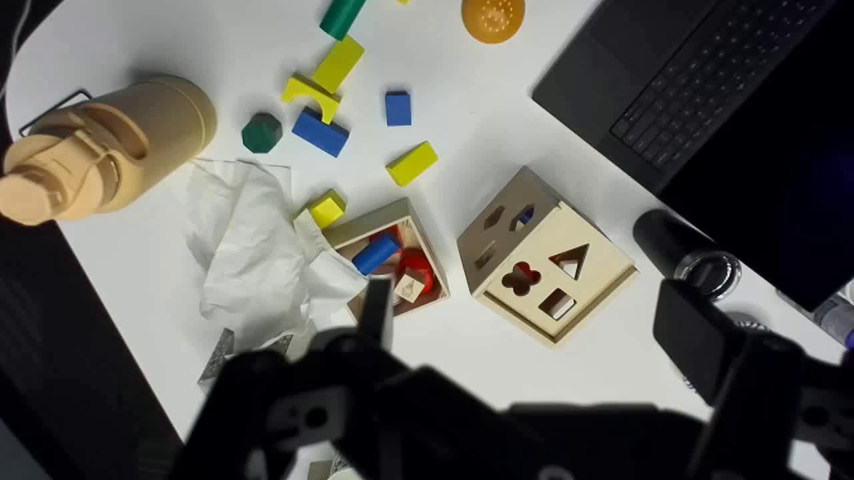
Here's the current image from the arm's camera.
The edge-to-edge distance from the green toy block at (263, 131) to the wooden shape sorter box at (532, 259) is 25.2 cm.
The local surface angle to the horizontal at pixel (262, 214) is 32°.
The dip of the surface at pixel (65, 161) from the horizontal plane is 34°.
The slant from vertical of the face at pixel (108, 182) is 1°.
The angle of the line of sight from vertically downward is 26°.
